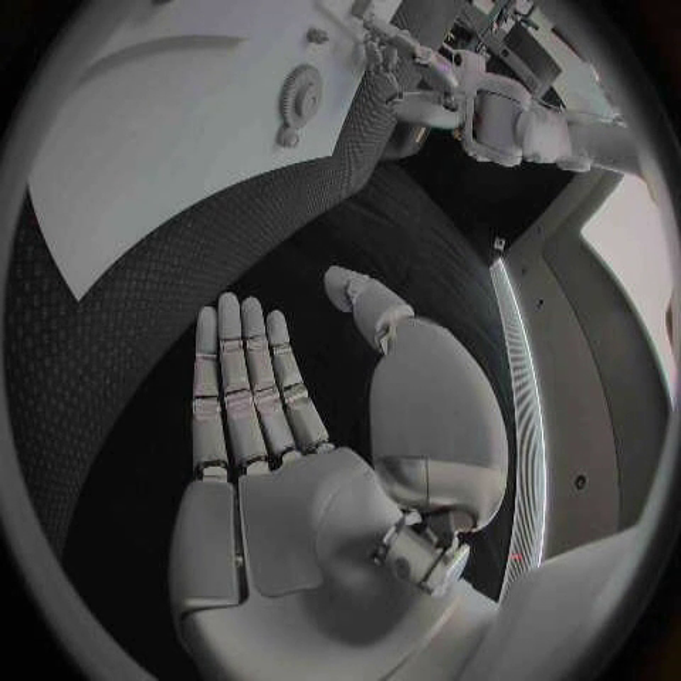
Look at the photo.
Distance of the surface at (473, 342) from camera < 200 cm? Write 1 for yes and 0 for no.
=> 1
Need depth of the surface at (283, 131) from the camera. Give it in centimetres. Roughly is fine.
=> around 16 cm
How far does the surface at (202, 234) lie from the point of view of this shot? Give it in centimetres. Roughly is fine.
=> around 17 cm
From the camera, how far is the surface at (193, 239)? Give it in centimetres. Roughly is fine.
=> around 16 cm
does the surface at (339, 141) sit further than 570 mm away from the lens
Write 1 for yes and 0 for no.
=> 0
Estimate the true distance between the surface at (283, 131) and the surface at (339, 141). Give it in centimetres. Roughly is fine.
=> around 19 cm
